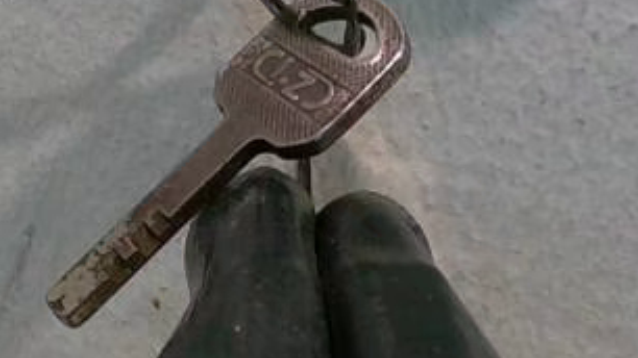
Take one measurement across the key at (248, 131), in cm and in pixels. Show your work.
Actual size: about 6.8 cm
Edges: (54, 312), (384, 6)
Size in pixels = sqrt((384 - 54)^2 + (312 - 6)^2) = 450 px
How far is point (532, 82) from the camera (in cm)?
11.0
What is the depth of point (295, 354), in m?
0.066
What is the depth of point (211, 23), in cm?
12.2
